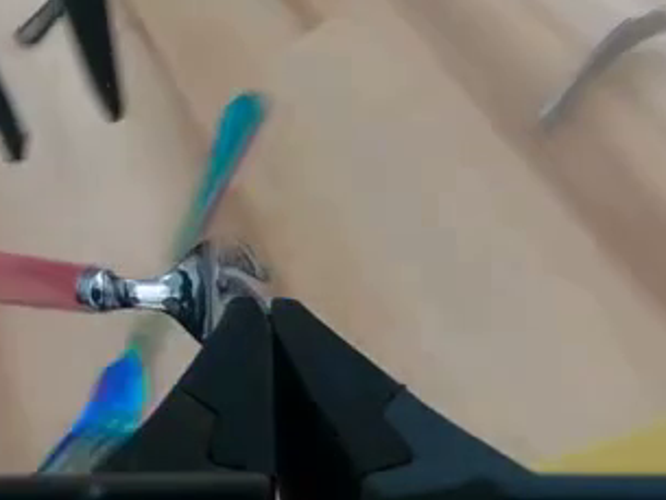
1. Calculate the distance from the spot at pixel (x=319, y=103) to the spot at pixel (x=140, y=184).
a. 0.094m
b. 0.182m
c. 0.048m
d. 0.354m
a.
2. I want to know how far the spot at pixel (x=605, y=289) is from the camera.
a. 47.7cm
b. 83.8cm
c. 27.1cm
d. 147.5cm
c.
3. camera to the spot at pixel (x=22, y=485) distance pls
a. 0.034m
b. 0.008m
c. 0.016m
a.
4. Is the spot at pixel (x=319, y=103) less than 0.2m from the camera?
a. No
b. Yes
a.
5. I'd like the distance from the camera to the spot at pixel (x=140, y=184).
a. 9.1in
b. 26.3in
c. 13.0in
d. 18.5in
c.
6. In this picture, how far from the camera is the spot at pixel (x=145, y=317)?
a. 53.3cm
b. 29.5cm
b.
